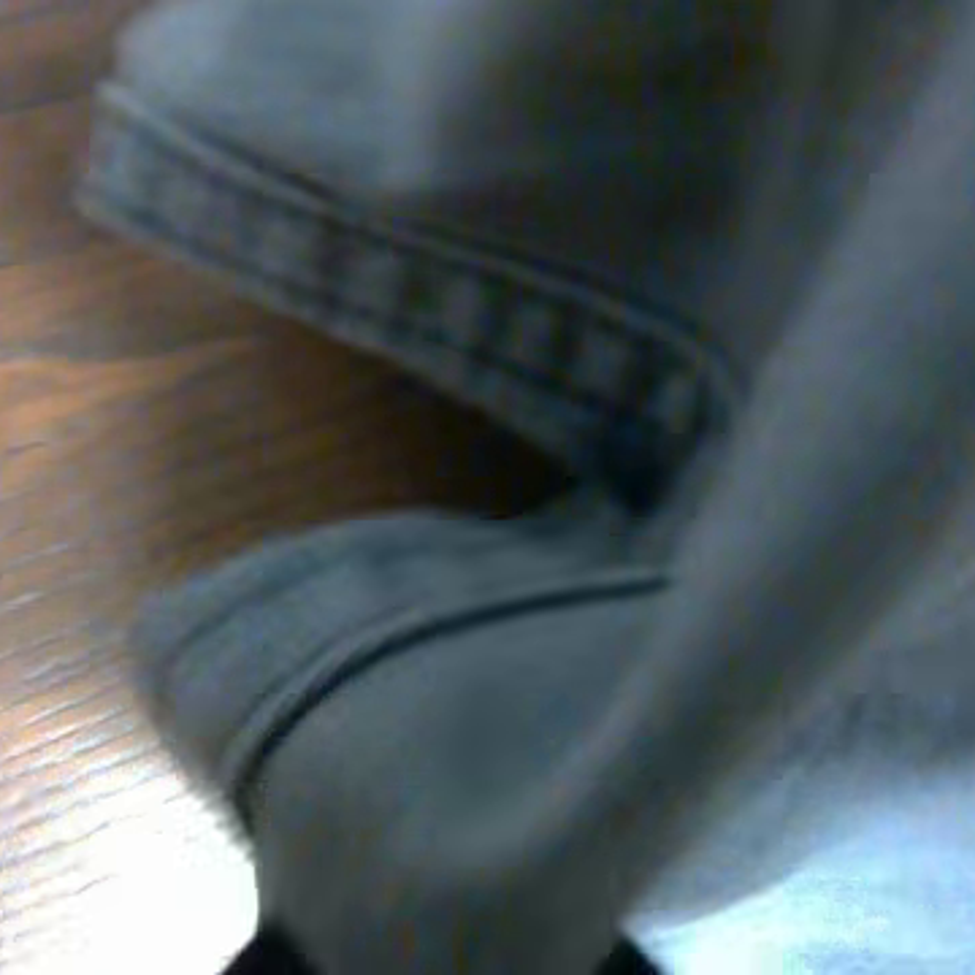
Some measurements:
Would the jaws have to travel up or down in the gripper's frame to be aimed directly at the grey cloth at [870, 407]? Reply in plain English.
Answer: To aim directly at the grey cloth at [870, 407], the end effector must shift, in its own frame, up.
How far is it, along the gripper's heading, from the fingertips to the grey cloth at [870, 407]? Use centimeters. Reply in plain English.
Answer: Only counting the approach direction, the grey cloth at [870, 407] is forward of the fingertip plane by 7.1cm.
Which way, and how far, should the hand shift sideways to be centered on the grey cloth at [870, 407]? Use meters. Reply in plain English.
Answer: The horizontal offset in the image from the tool tip to the grey cloth at [870, 407] is 0.076m to the right.
